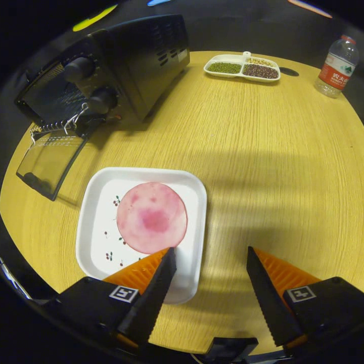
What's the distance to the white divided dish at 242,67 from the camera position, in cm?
The camera is 23.9 centimeters from the white divided dish at 242,67.
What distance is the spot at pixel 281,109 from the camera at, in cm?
I'd say 18.9 centimeters.
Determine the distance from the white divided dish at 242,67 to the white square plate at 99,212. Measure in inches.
About 15.2 inches.
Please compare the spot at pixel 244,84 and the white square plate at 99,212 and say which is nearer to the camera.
That's the white square plate at 99,212.
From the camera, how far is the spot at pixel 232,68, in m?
Its depth is about 0.247 meters.
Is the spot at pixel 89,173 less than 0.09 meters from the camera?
No.
